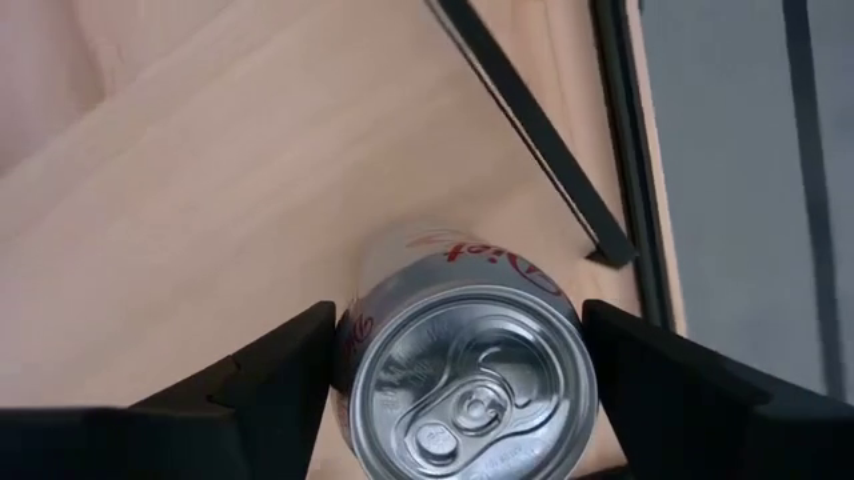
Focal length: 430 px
> Distance from the end of the fingers to the silver Diet Coke can at (x=466, y=360), please. Use cm. Format: JSON
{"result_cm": 2.0}
